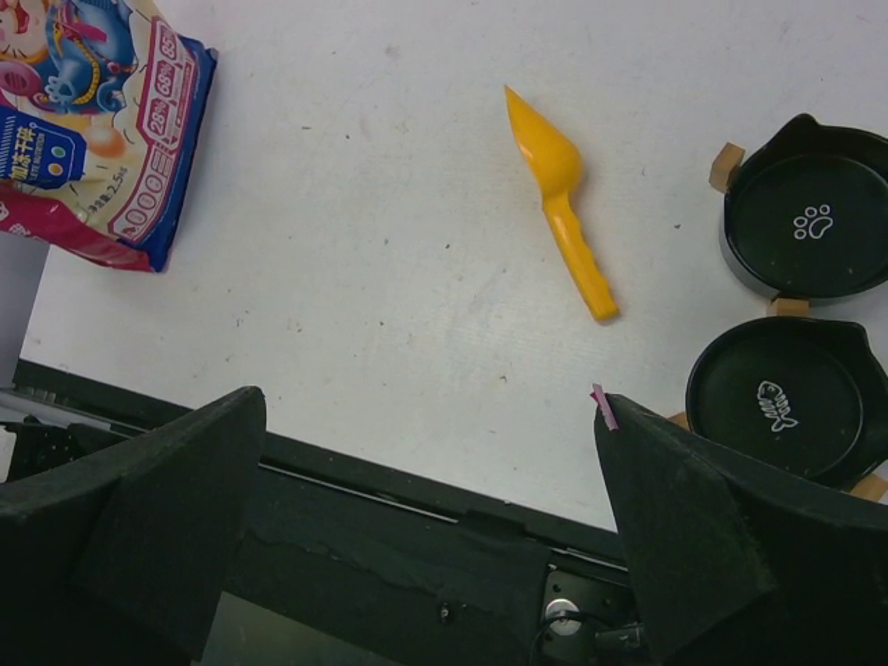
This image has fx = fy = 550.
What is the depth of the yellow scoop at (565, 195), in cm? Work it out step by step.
Actual size ≈ 19.4 cm
Opposite edges: (532, 108), (613, 316)
Size in the image = √((613 - 532)² + (316 - 108)²) = 223 px
Depth = focal length × actual size / size in the image = 550 × 19.4 / 223 = 47.8 cm
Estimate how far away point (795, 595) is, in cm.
6.7
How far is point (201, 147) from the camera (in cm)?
68.5
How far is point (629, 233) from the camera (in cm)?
48.1
